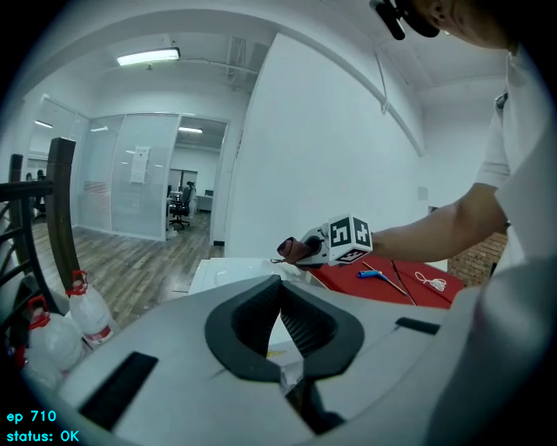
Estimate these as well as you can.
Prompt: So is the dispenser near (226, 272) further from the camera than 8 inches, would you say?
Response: yes

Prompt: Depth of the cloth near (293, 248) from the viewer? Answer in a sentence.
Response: The scene depth at the cloth near (293, 248) is 12.6 inches.

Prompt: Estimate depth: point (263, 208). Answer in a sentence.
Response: The camera is separated from point (263, 208) by 22.7 inches.

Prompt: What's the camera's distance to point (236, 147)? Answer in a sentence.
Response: From the look of it, point (236, 147) is 84.3 inches from the camera.

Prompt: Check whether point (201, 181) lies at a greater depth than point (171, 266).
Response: yes

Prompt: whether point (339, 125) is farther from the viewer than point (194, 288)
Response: yes

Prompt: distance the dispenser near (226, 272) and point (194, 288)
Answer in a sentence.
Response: distance from the dispenser near (226, 272) to point (194, 288) is roughly 3.0 inches

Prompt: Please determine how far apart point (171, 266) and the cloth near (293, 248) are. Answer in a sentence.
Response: In the real scene, point (171, 266) and the cloth near (293, 248) are separated by 71.2 inches, point to point.

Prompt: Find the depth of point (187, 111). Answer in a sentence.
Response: Along the camera's viewing axis, point (187, 111) is 66.1 inches out.

